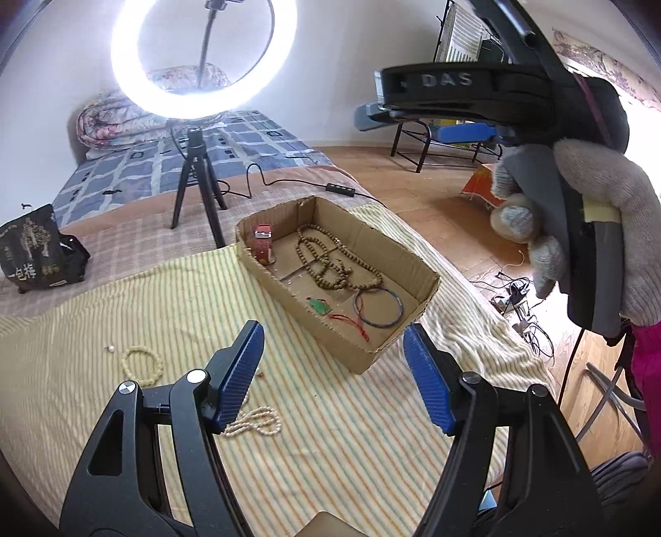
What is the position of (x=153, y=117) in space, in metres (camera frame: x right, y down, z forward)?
(-0.757, -0.608, 0.753)

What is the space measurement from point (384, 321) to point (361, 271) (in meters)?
0.097

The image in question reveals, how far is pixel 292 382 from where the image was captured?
25.8 cm

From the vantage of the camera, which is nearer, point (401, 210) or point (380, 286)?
point (380, 286)

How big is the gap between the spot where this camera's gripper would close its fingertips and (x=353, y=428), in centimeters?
17.5

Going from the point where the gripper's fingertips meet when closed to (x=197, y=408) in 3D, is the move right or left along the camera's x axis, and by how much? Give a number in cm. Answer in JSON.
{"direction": "left", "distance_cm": 3.9}

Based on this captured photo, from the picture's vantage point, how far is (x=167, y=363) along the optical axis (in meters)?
0.237

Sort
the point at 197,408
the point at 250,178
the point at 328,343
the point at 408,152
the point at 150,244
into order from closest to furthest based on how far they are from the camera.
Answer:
1. the point at 197,408
2. the point at 328,343
3. the point at 150,244
4. the point at 250,178
5. the point at 408,152

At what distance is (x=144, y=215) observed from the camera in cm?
42.7

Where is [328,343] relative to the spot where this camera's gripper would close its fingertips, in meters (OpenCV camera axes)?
(-0.003, 0.059, 0.148)

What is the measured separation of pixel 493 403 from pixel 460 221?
1479 millimetres

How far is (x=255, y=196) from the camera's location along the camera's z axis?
1.752ft

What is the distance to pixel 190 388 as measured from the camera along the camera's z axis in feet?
0.214

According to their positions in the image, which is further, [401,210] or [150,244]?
[401,210]

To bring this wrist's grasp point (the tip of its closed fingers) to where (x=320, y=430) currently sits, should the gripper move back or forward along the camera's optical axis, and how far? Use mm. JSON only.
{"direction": "forward", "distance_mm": 92}

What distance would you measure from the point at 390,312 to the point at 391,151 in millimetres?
1940

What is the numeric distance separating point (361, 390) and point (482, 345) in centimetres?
20.3

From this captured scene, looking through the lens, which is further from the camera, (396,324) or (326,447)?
(396,324)

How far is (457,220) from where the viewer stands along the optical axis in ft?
4.391

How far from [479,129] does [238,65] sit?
324 mm

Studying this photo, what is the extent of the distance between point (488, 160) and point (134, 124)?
11.608 ft

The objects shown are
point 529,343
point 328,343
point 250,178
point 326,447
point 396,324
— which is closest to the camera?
point 326,447

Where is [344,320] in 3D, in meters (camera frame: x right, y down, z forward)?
(0.017, 0.077, 0.323)

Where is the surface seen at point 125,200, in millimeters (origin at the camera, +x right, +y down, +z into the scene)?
(-519, -152, 474)

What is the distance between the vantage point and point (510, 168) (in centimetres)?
11.8

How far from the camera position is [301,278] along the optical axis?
1.211ft

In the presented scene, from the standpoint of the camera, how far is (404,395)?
261mm
